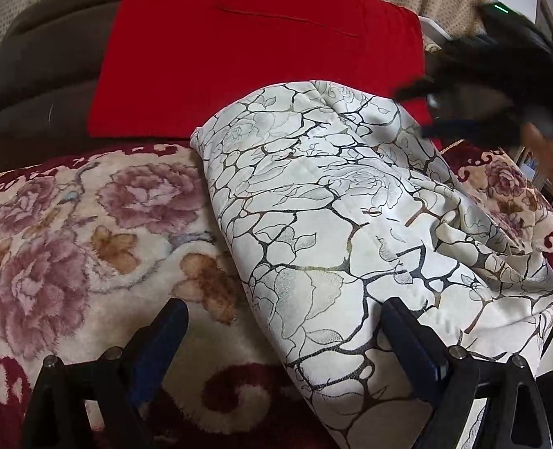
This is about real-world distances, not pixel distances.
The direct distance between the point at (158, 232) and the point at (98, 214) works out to 7.3 cm.
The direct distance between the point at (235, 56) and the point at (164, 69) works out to 15.1 cm.
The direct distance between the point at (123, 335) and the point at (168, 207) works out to 15.0 cm.
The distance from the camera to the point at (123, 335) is 13.9 cm.
